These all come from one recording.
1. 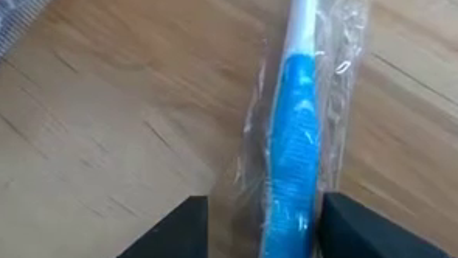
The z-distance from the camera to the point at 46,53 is 120 mm.
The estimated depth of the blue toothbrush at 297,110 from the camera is 106 mm.
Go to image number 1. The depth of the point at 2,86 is 119 mm.
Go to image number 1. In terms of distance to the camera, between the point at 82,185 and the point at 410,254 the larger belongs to the point at 82,185.
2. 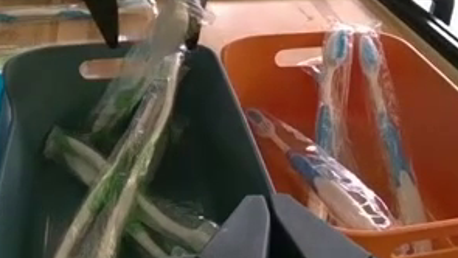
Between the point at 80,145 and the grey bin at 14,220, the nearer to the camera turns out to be the grey bin at 14,220.
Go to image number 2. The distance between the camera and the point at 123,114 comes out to 363 mm.
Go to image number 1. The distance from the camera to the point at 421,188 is 108 mm.
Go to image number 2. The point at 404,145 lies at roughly 343 mm from the camera.
